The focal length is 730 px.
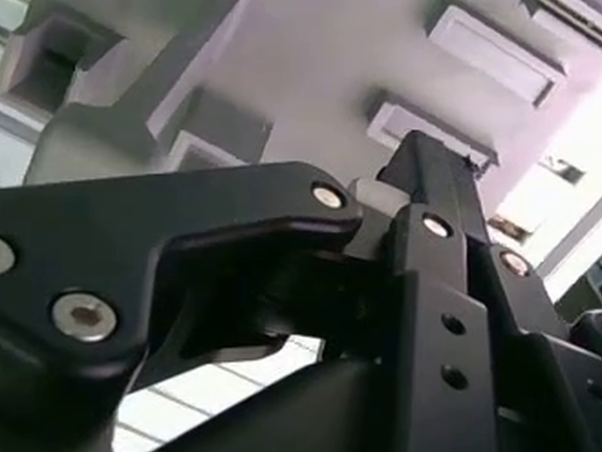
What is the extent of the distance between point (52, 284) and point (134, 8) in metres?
0.246

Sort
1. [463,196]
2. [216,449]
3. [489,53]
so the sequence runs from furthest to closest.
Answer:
[489,53], [463,196], [216,449]

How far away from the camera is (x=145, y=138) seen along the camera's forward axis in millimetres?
187

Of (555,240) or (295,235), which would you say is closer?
(295,235)

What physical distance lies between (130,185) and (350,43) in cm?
21.3

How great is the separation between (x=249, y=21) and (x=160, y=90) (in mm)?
100

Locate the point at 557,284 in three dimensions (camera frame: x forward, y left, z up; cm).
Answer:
(35.6, -13.0, -3.0)

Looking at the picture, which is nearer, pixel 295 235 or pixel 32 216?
pixel 32 216

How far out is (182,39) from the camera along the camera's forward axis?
23.9cm

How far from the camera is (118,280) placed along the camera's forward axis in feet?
0.270

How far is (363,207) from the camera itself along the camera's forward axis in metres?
0.131

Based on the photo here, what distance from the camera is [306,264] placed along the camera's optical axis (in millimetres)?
113

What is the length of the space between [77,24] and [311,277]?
225 mm

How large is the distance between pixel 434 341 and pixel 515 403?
0.022m

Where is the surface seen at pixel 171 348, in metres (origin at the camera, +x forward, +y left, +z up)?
(0.105, 0.018, -0.017)

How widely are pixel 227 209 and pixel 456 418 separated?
43 mm

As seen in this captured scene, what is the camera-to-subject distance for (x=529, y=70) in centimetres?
28.2

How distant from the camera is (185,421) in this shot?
44.4cm

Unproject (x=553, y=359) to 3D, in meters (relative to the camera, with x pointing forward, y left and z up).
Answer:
(0.096, -0.035, -0.018)

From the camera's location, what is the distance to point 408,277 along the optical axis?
10.1cm

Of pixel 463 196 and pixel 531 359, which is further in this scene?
pixel 463 196

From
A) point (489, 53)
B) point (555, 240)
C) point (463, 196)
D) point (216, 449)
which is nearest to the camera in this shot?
point (216, 449)

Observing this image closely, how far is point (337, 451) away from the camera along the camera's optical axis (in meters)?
0.078
